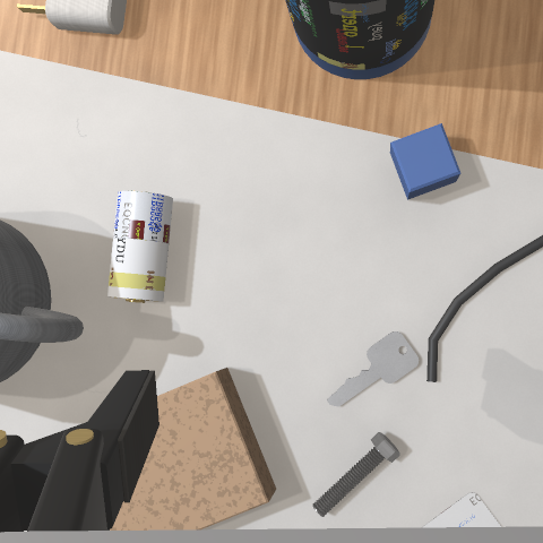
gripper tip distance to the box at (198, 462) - 7.4 inches
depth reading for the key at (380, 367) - 13.6 inches
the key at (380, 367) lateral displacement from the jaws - Right 0.9 inches
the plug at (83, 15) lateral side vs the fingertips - Left
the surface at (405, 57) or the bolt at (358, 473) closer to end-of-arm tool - The bolt at (358, 473)
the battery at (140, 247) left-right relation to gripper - Left
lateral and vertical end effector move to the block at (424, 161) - Right 1.6 inches; up 0.8 inches
